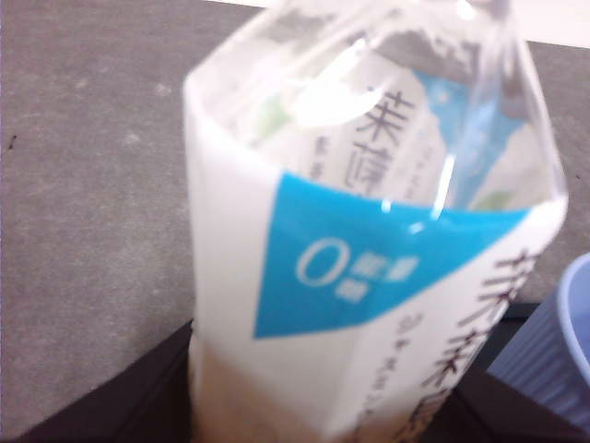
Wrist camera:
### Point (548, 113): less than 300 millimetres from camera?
No

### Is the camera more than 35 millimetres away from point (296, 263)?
Yes

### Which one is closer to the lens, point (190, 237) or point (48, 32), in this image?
Point (190, 237)

